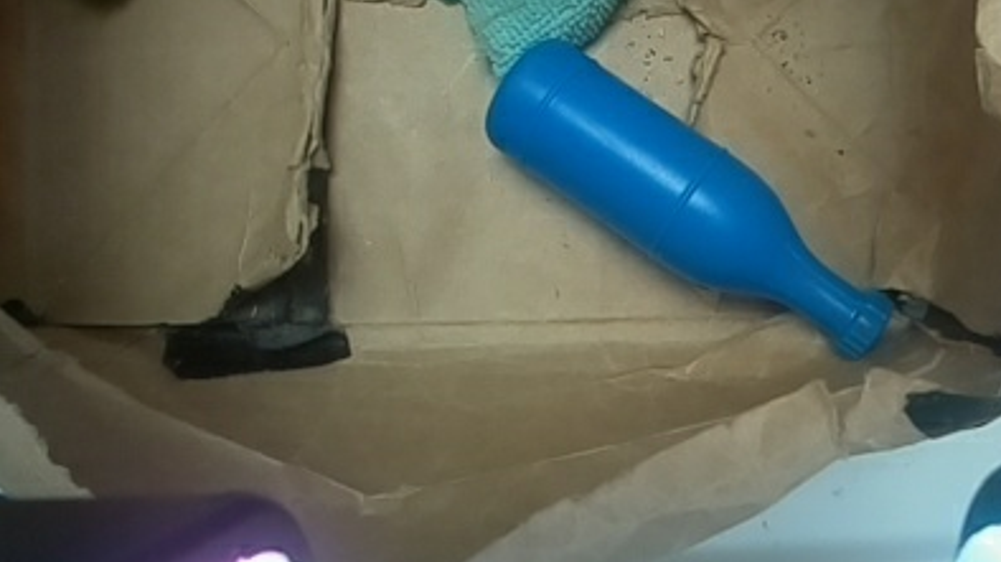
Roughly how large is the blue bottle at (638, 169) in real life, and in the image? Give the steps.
Real size ≈ 11.5 cm
Endpoints: (506, 79), (880, 334)
Apparent size = √((880 - 506)² + (334 - 79)²) = 453 px
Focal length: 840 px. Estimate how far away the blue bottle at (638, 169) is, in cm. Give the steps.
Distance from the camera = focal length × real size / apparent size = 840 × 11.5 / 453 = 21.3 cm
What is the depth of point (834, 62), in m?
0.23
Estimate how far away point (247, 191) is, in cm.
23.8
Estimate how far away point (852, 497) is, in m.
0.24
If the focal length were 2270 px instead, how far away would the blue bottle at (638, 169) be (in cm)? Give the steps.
Distance from the camera = focal length × real size / apparent size = 2270 × 11.5 / 453 = 57.6 cm
